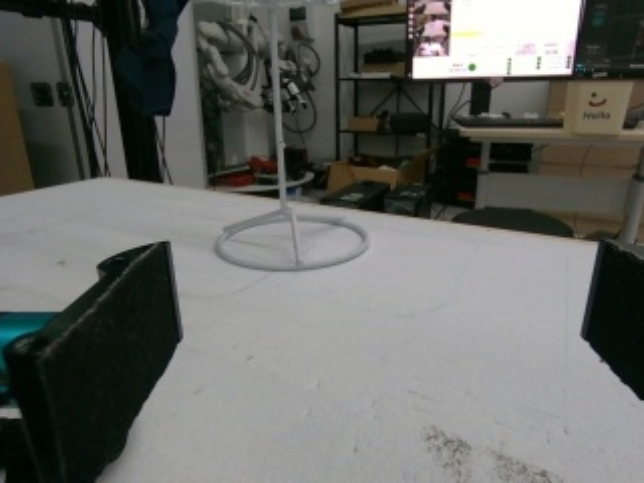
**Could you estimate how much farther the white mat near (391, 333) is from the camera than the spot at pixel (186, 437)?**
Roughly 7.2 centimetres.

**In terms of distance from the camera, does the spot at pixel (632, 329) exceed the spot at pixel (469, 162)? Return a boolean.**
false

**Can you see whether the spot at pixel (542, 57) or the spot at pixel (280, 417) is farther from the camera?**
The spot at pixel (542, 57) is more distant.

**What depth does the camera see the spot at pixel (512, 425) at?**
18.4 centimetres from the camera.

